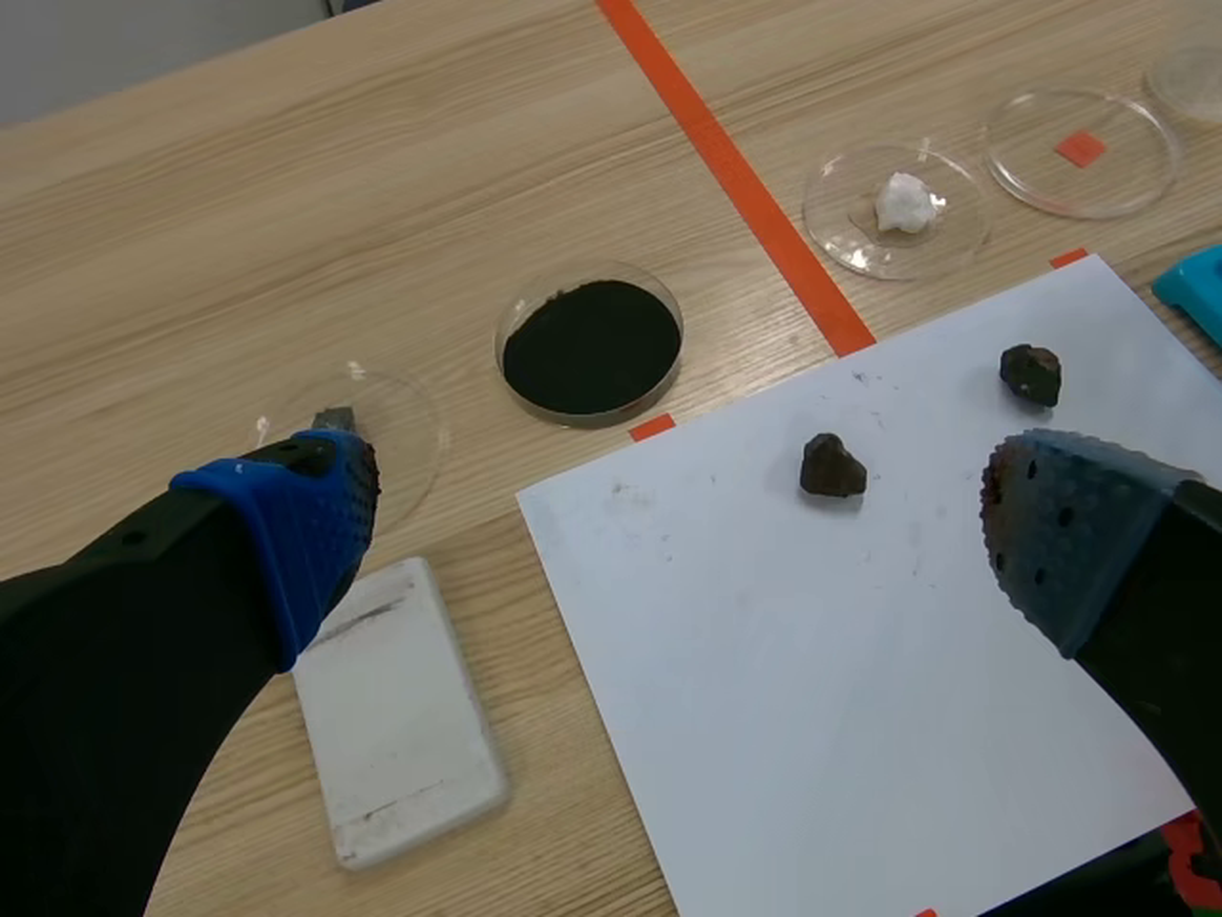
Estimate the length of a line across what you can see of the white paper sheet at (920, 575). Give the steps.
True size: about 21.4 cm
Endpoints: (833, 361), (1044, 881)
Size in pixels = sqrt((1044 - 833)^2 + (881 - 361)^2) = 561 px
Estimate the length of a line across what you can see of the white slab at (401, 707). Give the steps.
True size: about 6.3 cm
Endpoints: (309, 741), (471, 683)
Size in pixels = sqrt((471 - 309)^2 + (741 - 683)^2) = 172 px
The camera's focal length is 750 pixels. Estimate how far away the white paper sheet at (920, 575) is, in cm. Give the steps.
Distance = focal length * true size / size in pixels = 750 * 21.4 / 561 = 28.6 cm
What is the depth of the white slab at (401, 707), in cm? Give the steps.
Distance = focal length * true size / size in pixels = 750 * 6.3 / 172 = 27.5 cm
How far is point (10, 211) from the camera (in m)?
0.446
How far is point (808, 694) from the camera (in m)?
0.279
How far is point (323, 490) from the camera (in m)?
0.099
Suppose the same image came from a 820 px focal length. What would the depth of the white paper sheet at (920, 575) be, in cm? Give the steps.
Distance = focal length * true size / size in pixels = 820 * 21.4 / 561 = 31.3 cm
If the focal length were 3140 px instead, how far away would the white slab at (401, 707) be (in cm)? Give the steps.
Distance = focal length * true size / size in pixels = 3140 * 6.3 / 172 = 115.0 cm
